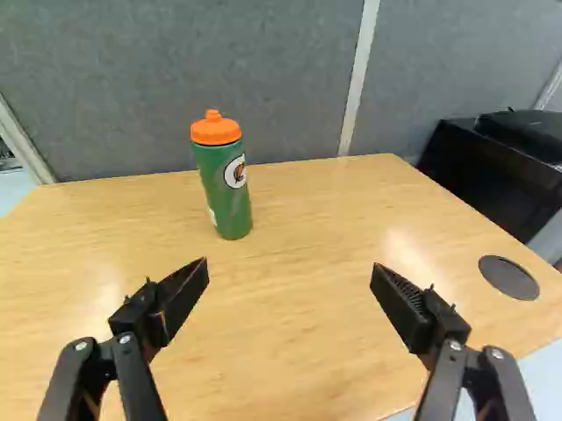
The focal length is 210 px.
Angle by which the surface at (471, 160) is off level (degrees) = 89°
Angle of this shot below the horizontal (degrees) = 39°
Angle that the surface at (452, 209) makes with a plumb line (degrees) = 90°
